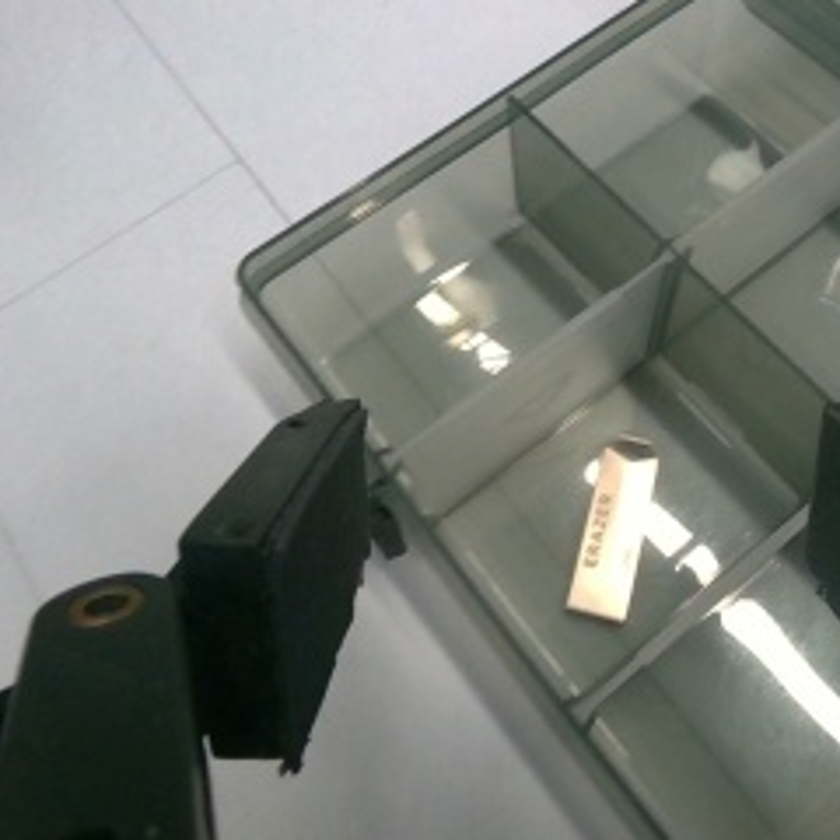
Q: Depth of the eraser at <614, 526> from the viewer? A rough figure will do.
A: 0.15 meters
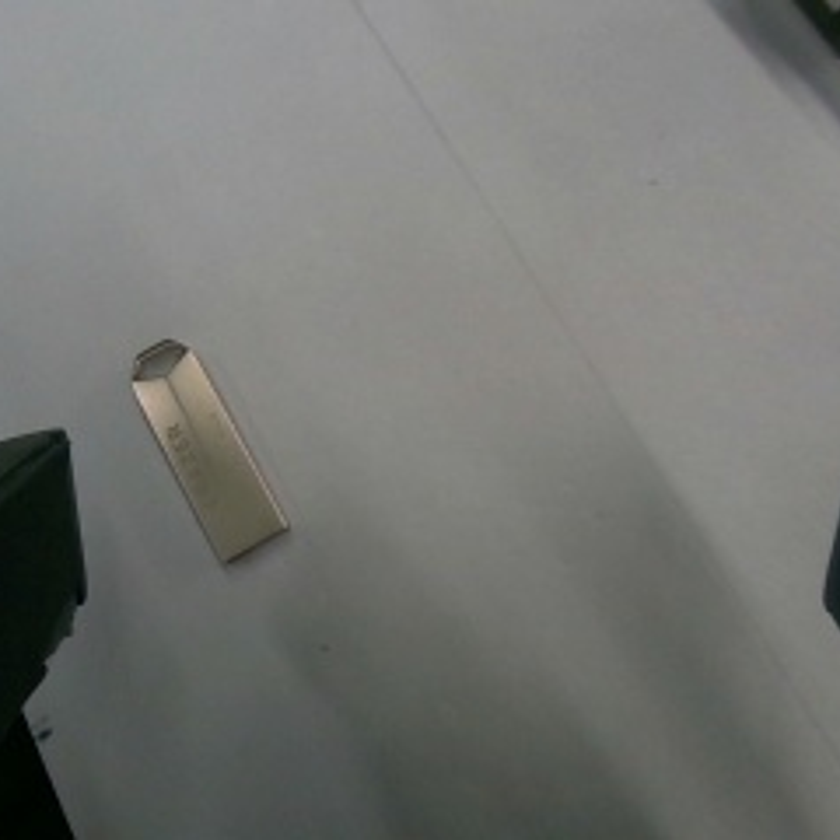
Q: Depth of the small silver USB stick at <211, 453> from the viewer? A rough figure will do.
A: 0.13 meters
